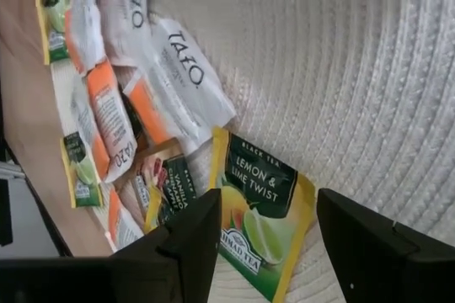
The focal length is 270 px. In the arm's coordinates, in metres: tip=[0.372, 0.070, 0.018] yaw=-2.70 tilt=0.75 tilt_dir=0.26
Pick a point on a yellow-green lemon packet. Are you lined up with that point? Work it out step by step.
Yellow-green lemon packet: pixel (256, 209)
Going straight down, the gripper lands at: (295, 190)
Gap right in the picture ≈ -0.020 m
Gap up in the picture ≈ -0.014 m
Picture right, in the arm's axes = (cos(yaw), sin(yaw)) = (cos(-2.70), sin(-2.70)) = (-0.904, -0.427)
Picture up, in the arm's axes = (-sin(yaw), cos(yaw)) = (0.427, -0.904)
Move = gap right * picture right + gap up * picture up = -0.020 * (-0.904, -0.427) + (-0.014) * (0.427, -0.904) = (0.012, 0.021) m
Target = tip + move = (0.372, 0.070) + (0.012, 0.021) = (0.384, 0.091) m
Length of the move = sqrt(0.012^2 + 0.021^2) = 0.024 m
Lined up (within 0.02 m)? 0.024 >= 0.02, so no
